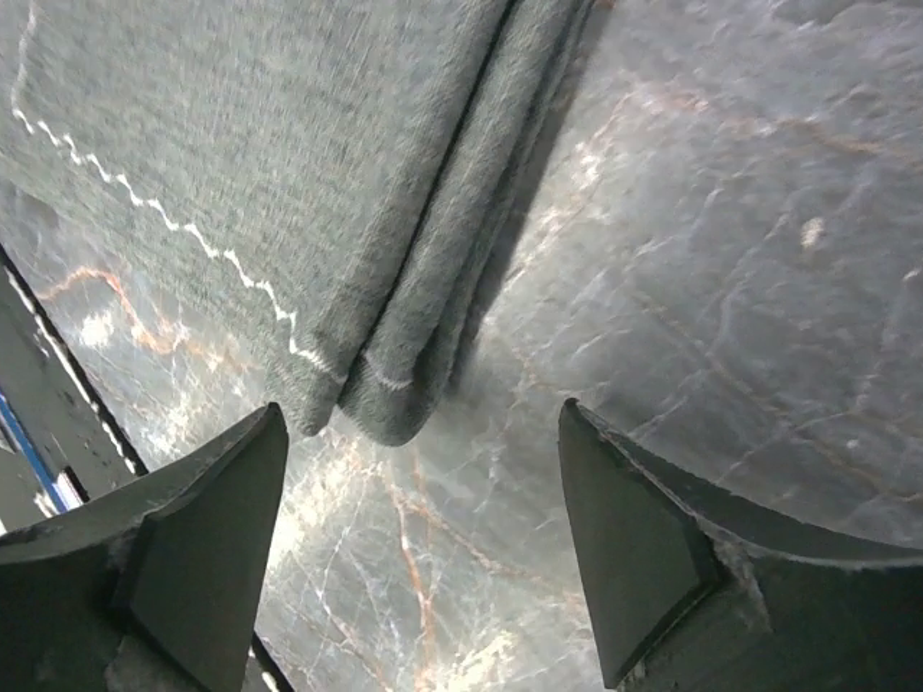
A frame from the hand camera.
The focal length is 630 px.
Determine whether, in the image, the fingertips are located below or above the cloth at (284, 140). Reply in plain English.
In the image, the fingertips are below the cloth at (284, 140).
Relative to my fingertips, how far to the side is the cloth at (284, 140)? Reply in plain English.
From here, 45 mm left.
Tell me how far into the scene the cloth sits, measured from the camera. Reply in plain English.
200 mm, roughly.
